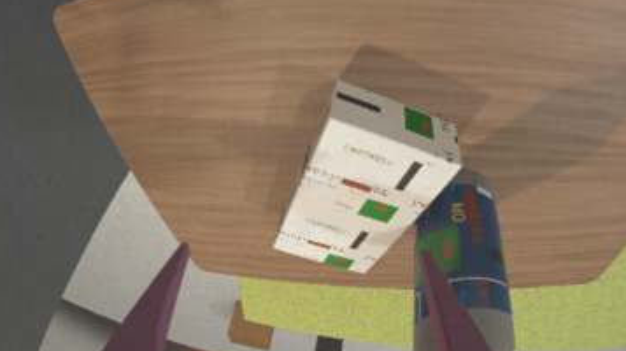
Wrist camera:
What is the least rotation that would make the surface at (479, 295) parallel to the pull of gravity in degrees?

0 degrees

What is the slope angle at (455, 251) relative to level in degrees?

90 degrees

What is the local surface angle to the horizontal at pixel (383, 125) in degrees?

90 degrees

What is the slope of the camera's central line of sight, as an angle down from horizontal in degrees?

42 degrees

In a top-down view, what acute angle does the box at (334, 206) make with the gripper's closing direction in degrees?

73 degrees

